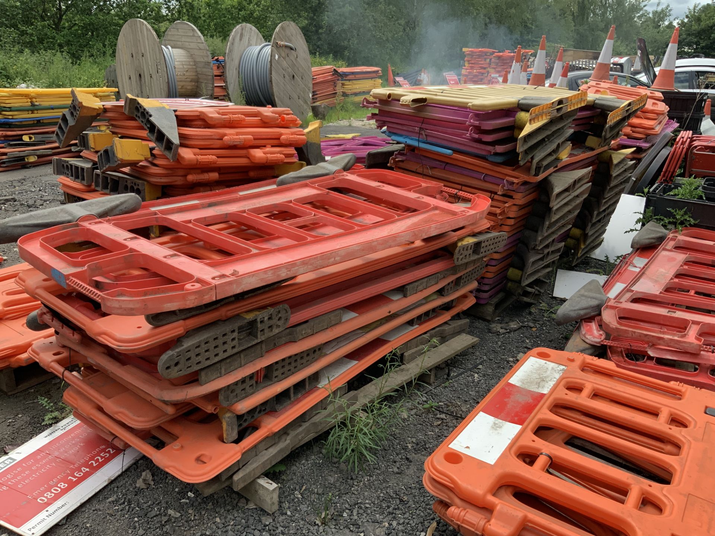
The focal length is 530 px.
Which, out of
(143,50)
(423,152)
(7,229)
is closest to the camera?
(7,229)

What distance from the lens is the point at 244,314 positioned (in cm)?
254

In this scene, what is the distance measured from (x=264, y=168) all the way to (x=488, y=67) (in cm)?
2037

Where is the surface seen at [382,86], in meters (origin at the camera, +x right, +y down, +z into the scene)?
(0.99, -7.19, 21.05)

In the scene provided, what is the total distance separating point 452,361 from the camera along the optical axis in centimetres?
423

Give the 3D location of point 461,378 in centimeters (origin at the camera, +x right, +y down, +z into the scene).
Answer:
(78, 83, 401)

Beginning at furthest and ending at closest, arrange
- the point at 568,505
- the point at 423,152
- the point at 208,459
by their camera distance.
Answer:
the point at 423,152
the point at 208,459
the point at 568,505

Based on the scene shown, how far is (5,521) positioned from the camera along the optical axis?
2580mm

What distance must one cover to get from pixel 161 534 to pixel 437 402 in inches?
74.9

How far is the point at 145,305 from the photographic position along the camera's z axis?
214 centimetres

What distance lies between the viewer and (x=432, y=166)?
4.97 meters

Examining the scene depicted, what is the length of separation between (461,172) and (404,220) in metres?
1.56

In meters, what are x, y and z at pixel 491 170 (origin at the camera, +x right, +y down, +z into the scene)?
(1.14, -0.83, 4.55)

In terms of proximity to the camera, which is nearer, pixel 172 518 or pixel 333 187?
pixel 172 518

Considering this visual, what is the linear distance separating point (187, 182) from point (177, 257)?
2462 millimetres

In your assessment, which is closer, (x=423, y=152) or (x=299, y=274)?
(x=299, y=274)

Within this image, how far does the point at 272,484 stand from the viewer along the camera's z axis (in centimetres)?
269

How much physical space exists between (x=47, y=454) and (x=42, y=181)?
281 inches

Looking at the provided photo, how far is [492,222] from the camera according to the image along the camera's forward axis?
464 centimetres

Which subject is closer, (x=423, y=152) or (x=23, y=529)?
(x=23, y=529)

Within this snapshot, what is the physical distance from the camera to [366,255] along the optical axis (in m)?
3.04

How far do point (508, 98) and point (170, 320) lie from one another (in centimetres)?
351

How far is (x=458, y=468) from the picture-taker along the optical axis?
225 cm
